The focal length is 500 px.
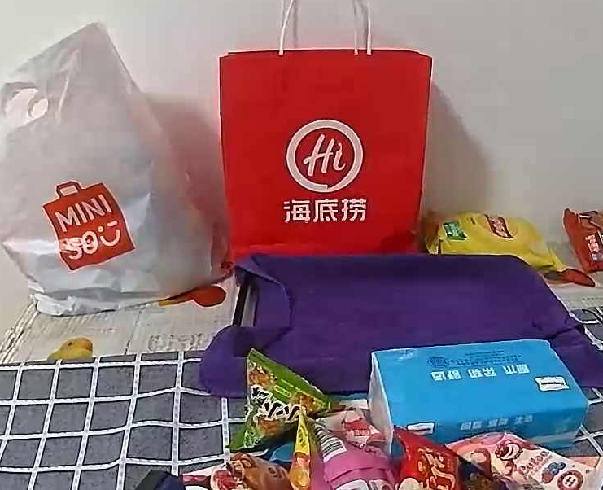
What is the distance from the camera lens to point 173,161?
0.561m

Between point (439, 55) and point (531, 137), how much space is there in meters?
0.186

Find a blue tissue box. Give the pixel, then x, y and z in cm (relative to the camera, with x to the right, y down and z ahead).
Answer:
[476,391], at (12.4, 10.3, 33.1)

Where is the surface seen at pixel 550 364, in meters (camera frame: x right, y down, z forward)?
(0.194, 0.090, 0.350)

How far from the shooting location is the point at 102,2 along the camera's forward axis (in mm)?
548

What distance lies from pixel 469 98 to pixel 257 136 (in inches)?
11.62

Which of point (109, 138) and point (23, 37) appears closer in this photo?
point (109, 138)

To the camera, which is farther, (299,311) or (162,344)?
(299,311)

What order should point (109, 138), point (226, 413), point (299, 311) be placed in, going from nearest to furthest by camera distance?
point (226, 413)
point (109, 138)
point (299, 311)

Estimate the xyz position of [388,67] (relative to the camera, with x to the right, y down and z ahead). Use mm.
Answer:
(85, -192, 510)

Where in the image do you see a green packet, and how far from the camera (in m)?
(277, 403), 0.347 m

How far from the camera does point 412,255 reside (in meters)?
0.589

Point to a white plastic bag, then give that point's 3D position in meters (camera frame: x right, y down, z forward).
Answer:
(81, 191), at (-0.236, -0.064, 0.501)

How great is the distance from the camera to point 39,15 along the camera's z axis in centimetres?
54.3

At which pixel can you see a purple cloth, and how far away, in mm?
(399,305), 542 mm

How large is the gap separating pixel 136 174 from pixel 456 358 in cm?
36.1

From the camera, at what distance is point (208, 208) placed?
0.618 m

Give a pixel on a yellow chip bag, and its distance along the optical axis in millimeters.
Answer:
(488, 236), 625 millimeters

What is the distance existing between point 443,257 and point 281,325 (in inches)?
8.53

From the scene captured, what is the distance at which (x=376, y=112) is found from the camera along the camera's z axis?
1.748 ft

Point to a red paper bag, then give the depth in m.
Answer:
(325, 159), 0.557 m

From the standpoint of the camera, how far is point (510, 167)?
67.8 cm

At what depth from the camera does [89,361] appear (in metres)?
0.449
